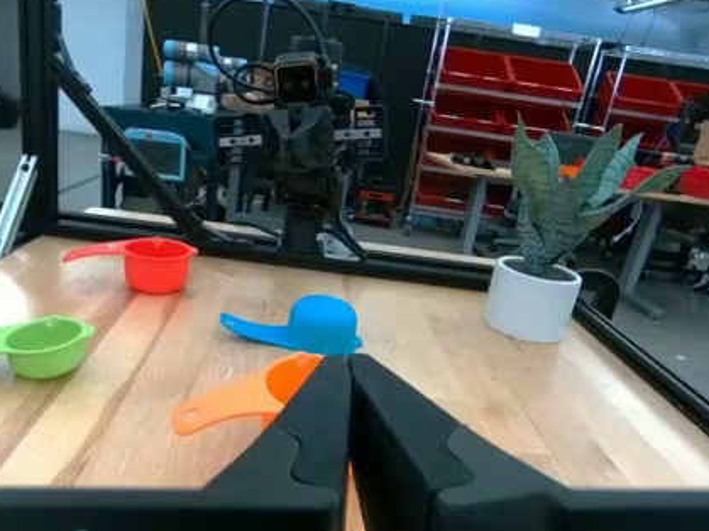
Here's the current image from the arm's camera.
Answer this for the image: point [586, 447] closer to the camera than point [608, 185]?
A: Yes B: No
A
Is the distance from the camera to point [41, 34] smaller than the distance from the camera to point [708, 207]?
A: Yes B: No
A
Is point [445, 51] in excess of 200 cm from the lens?
A: No B: Yes
B
What distance is point [120, 137] from the camera at?
A: 68.3 cm B: 116.8 cm C: 199.6 cm D: 40.0 cm
A
